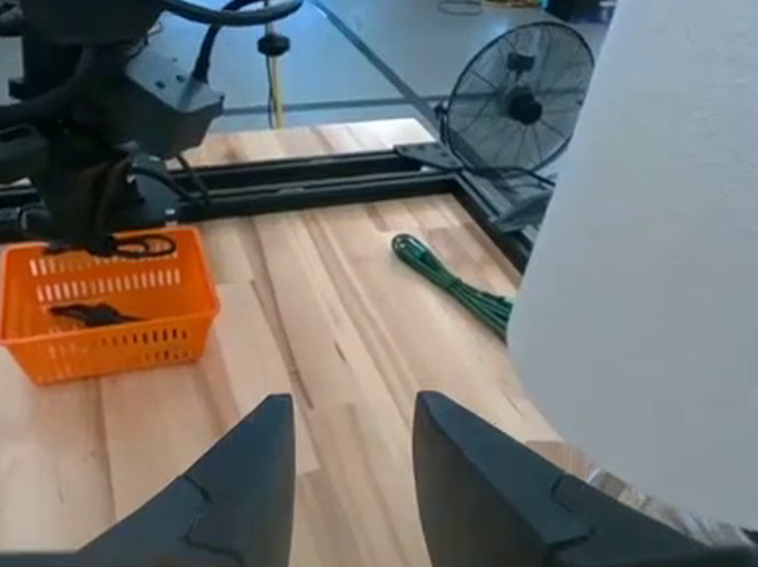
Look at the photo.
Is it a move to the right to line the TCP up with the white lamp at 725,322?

Yes.

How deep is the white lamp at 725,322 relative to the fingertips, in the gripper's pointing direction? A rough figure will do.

3 inches.

